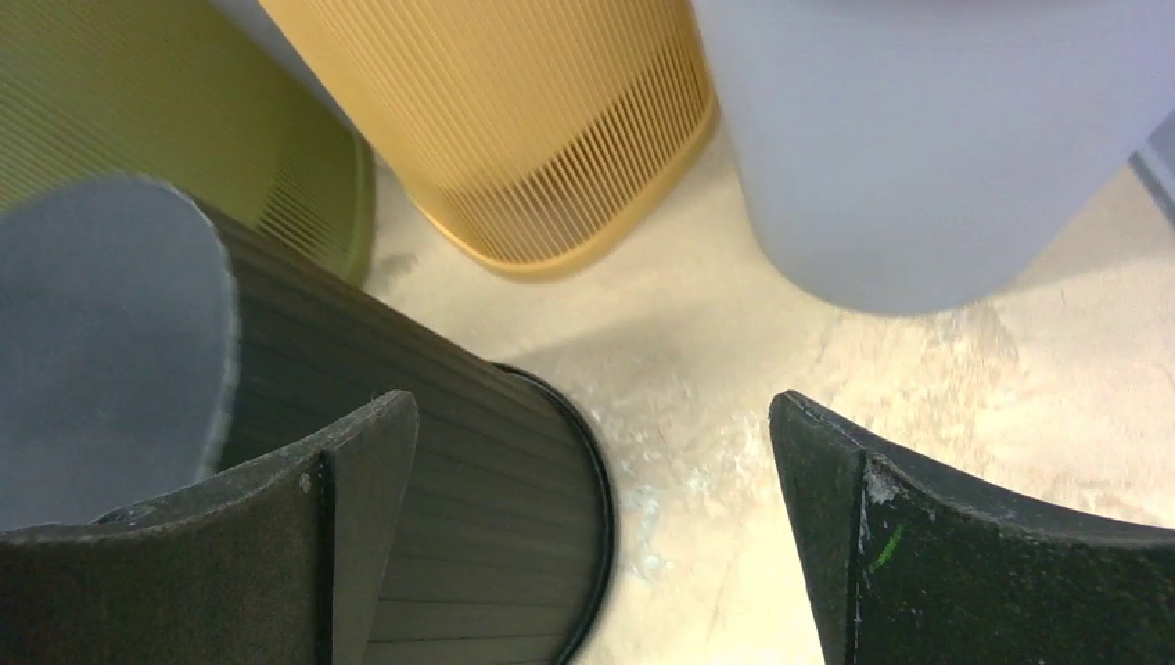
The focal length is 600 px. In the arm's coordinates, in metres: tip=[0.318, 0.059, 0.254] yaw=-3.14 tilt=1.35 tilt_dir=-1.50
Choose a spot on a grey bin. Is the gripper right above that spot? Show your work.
Grey bin: at (503, 550)
Going straight down, the gripper lands at: (720, 534)
Error right in the picture ~ -0.087 m
Error up in the picture ~ -0.019 m
Picture right, in the arm's axes = (cos(yaw), sin(yaw)) = (cos(-3.14), sin(-3.14)) = (-1.000, -0.002)
Picture up, in the arm's axes = (-sin(yaw), cos(yaw)) = (0.002, -1.000)
Move = error right * picture right + error up * picture up = -0.087 * (-1.000, -0.002) + (-0.019) * (0.002, -1.000) = (0.087, 0.019) m
Goal = tip + move = (0.318, 0.059) + (0.087, 0.019) = (0.405, 0.078) m
Distance to move = sqrt(0.087**2 + 0.019**2) = 0.089 m
Lined up (within 0.02 m)? 0.089 >= 0.02, so no
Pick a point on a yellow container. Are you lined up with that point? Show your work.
Yellow container: at (532, 107)
Going straight down, the gripper lands at: (720, 534)
Error right in the picture ~ -0.067 m
Error up in the picture ~ 0.214 m
Picture right, in the arm's axes = (cos(yaw), sin(yaw)) = (cos(-3.14), sin(-3.14)) = (-1.000, -0.002)
Picture up, in the arm's axes = (-sin(yaw), cos(yaw)) = (0.002, -1.000)
Move = error right * picture right + error up * picture up = -0.067 * (-1.000, -0.002) + 0.214 * (0.002, -1.000) = (0.067, -0.214) m
Goal = tip + move = (0.318, 0.059) + (0.067, -0.214) = (0.385, -0.155) m
Distance to move = sqrt(0.067**2 + (-0.214)**2) = 0.224 m
Lined up (within 0.02 m)? 0.224 >= 0.02, so no
